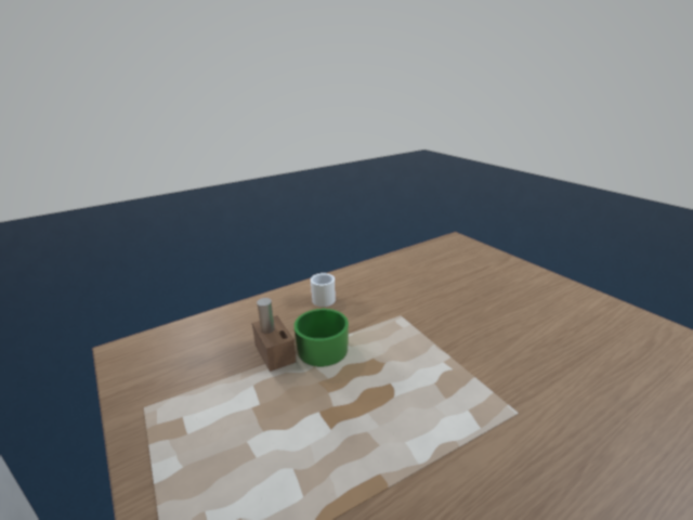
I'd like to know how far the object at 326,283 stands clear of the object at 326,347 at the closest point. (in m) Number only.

0.091

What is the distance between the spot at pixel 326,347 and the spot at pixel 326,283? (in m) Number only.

0.223

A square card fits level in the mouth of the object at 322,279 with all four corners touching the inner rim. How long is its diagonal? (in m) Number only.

0.041

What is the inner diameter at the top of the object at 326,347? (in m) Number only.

0.080

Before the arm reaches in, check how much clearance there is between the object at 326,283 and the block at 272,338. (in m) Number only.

0.117

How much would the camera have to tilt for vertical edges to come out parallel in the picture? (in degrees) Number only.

26

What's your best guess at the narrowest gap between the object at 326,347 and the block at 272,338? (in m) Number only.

0.006

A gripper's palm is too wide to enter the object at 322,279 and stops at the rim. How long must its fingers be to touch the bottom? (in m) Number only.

0.044

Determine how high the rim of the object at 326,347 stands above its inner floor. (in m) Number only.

0.052

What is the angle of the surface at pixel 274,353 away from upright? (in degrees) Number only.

0

